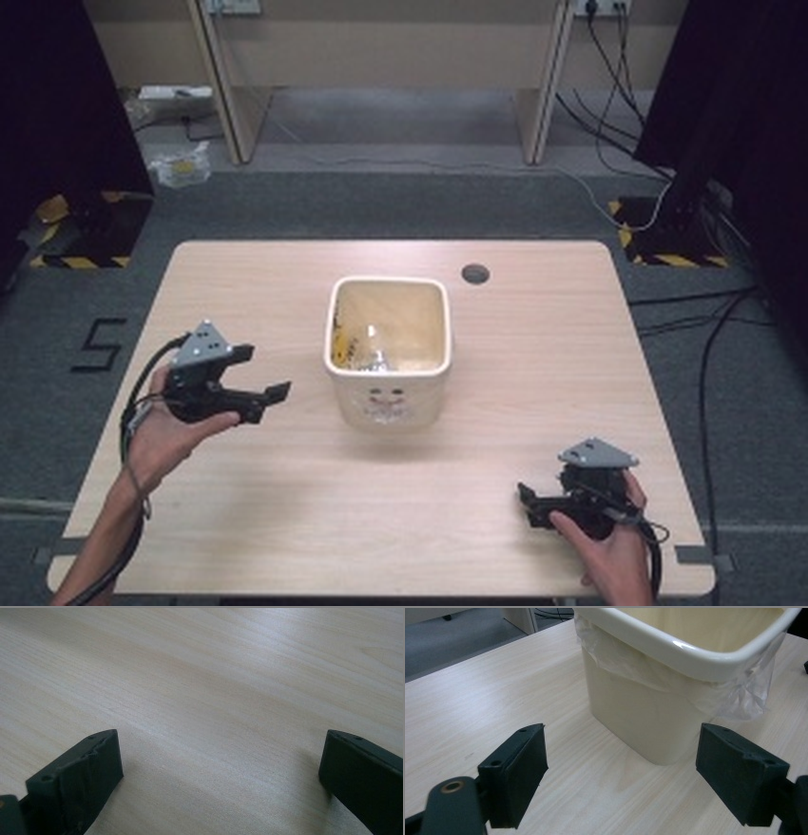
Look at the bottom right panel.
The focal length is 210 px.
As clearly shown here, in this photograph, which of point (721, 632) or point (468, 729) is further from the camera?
point (468, 729)

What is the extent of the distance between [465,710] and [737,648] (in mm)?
359

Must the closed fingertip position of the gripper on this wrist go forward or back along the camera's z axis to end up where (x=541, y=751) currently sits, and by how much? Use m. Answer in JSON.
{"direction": "back", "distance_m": 0.023}

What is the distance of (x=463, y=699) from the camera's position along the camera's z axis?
30.2cm

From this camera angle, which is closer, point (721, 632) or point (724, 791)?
point (724, 791)

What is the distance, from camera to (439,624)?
1.792 meters

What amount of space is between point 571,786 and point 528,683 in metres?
0.189

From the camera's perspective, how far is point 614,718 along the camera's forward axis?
0.241m

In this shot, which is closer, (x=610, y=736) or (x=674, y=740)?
(x=674, y=740)

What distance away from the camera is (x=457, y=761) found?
0.237 meters

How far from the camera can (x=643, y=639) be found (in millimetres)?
138

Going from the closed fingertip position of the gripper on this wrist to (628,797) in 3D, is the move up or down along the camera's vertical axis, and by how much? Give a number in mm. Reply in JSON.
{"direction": "down", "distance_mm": 72}

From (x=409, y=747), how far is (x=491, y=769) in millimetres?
275

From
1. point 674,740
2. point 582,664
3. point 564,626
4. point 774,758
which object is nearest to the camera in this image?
point 774,758

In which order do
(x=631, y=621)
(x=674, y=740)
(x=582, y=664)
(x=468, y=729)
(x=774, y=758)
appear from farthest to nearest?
(x=582, y=664)
(x=468, y=729)
(x=674, y=740)
(x=631, y=621)
(x=774, y=758)

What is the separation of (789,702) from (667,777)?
24.7cm

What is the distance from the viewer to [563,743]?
0.255m

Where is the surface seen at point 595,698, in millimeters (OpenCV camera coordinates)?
(-13, -28, 249)

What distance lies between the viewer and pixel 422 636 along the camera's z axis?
165.3cm

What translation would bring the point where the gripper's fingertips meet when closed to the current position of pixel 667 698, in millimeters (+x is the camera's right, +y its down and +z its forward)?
(38, -26, 46)

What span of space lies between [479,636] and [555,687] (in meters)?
1.784

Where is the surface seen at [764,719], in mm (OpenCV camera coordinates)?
(225, -4, 291)

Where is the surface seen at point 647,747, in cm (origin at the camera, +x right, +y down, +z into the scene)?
(4.5, 2.8, 22.4)

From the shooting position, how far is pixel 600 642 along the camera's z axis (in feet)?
0.557

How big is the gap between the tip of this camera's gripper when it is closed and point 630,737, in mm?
126

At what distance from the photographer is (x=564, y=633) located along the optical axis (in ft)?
1.409

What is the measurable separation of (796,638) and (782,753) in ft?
1.112
